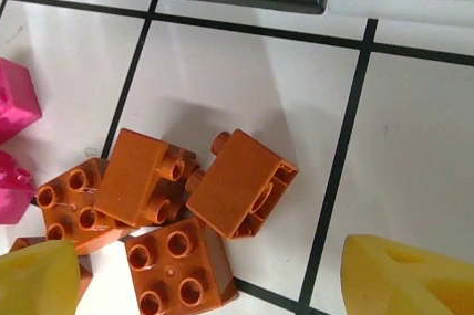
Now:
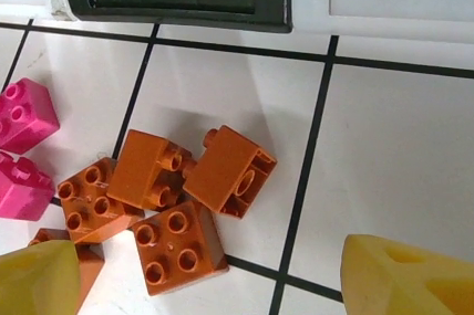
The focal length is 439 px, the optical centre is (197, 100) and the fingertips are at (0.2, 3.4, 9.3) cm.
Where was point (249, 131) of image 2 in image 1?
[266, 131]
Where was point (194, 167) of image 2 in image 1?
[200, 179]
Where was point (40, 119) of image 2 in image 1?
[18, 107]
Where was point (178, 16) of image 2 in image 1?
out of view
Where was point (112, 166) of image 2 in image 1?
[101, 169]
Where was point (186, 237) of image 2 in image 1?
[189, 261]
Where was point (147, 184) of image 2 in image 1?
[143, 196]
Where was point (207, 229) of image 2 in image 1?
[214, 253]
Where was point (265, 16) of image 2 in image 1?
out of view
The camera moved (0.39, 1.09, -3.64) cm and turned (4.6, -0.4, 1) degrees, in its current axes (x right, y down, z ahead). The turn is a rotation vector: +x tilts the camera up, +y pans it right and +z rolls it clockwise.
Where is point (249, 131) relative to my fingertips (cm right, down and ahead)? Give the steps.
In image 1: (266, 131)
Lens distortion: small
Without the rotation = (266, 131) rotated by (-4.6, 0.4, -1) degrees = (271, 166)
Parallax in y = 166 - 131 = 35 px
Pixels from centre = 166 - 100 = 66 px
Depth = (focal length * move down - pixels from centre * move ahead) / parallax = (439 * 1.09 - 66 * (-3.64)) / 35 = (478.51 - (-240.24)) / 35 = 718.75 / 35 = 20.5 cm
Right of the camera = (x - centre x) * depth / focal length = (249 - 197) * 20.5 / 439 = 2.4 cm
Down from the camera = (y - centre y) * depth / focal length = (131 - 100) * 20.5 / 439 = 1.4 cm
Offset = (right, down, depth) - fingertips = (2.4, 1.4, 20.5) - (0.2, 3.4, 9.3) = (2.2, -2.0, 11.2) cm
Between the fingers? no
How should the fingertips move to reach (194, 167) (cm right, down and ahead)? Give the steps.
In image 1: (200, 179)
Lens distortion: small
Without the rotation = (200, 179) rotated by (-4.6, 0.4, -1) degrees = (205, 216)
Parallax in y = 216 - 167 = 49 px
Pixels from centre = 216 - 100 = 116 px
Depth = (focal length * move down - pixels from centre * move ahead) / parallax = (439 * 1.09 - 116 * (-3.64)) / 49 = (478.51 - (-422.24)) / 49 = 900.75 / 49 = 18.4 cm
Right of the camera = (x - centre x) * depth / focal length = (194 - 197) * 18.4 / 439 = -0.1 cm
Down from the camera = (y - centre y) * depth / focal length = (167 - 100) * 18.4 / 439 = 2.8 cm
Offset = (right, down, depth) - fingertips = (-0.1, 2.8, 18.4) - (0.2, 3.4, 9.3) = (-0.3, -0.6, 9.1) cm
Between the fingers? no
